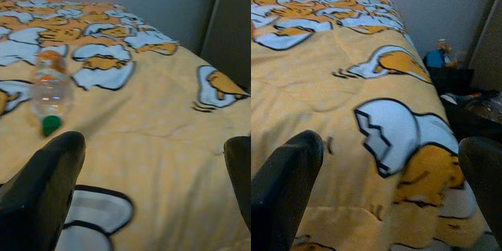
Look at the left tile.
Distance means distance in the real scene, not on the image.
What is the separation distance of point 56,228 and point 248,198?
68 mm

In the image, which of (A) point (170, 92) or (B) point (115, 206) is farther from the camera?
(A) point (170, 92)

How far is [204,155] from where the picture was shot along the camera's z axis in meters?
0.305

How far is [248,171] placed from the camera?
0.268 feet

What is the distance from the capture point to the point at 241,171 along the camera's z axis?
3.40 inches

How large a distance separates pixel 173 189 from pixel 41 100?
0.740 feet

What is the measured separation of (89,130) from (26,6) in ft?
2.949

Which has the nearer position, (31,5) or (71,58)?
(71,58)

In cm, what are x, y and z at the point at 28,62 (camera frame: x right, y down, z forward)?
(-19.0, -12.4, 44.7)

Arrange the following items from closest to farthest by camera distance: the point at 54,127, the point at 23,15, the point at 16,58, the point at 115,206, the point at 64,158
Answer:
1. the point at 64,158
2. the point at 115,206
3. the point at 54,127
4. the point at 16,58
5. the point at 23,15

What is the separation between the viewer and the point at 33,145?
11.12 inches

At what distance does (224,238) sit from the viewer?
31.5 cm

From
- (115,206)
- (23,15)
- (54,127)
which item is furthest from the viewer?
(23,15)

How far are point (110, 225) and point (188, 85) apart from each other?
29.6 cm

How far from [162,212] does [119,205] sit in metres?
0.052

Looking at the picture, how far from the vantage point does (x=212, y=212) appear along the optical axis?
0.286 meters

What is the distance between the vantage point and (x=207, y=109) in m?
0.375

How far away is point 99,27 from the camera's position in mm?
735

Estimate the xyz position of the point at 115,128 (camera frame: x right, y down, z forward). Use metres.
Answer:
(-0.014, 0.004, 0.314)

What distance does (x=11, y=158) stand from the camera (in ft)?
0.852

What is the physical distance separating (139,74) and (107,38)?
0.251 meters

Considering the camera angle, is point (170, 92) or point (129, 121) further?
point (170, 92)

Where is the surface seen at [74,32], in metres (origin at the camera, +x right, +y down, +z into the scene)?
(-0.149, -0.274, 0.666)
